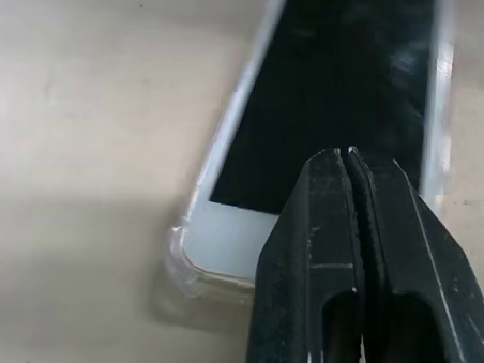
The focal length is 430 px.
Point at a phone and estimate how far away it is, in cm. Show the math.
Pixel: (366, 58)
Endpoints: (235, 92), (443, 178)
Size in the image = sqrt((443 - 235)^2 + (178 - 92)^2) = 225 px
Actual size: about 6.2 cm
Depth = focal length * actual size / size in the image = 430 * 6.2 / 225 = 11.8 cm
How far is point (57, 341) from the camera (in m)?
0.091
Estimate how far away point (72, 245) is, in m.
0.104
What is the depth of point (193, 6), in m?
0.152
